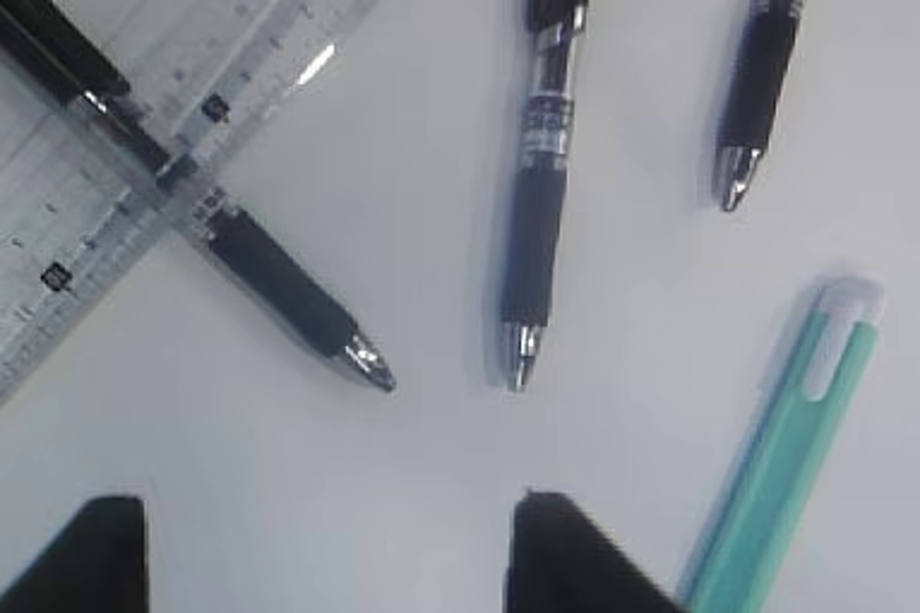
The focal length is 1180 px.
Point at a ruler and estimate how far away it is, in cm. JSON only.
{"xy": [63, 222], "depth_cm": 25.3}
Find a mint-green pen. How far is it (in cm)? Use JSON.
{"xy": [748, 546], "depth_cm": 29.2}
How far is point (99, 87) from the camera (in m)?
0.26
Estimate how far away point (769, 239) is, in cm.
31.1
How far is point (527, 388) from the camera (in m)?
0.29
